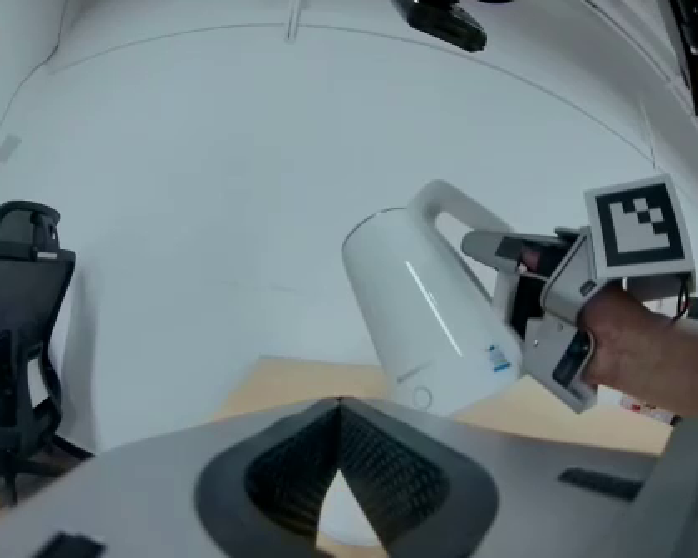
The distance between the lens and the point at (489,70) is 0.847 meters.
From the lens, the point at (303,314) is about 0.744 meters away.
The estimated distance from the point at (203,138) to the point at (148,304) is 0.592 meters.
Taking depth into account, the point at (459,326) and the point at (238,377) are 0.712 meters apart.
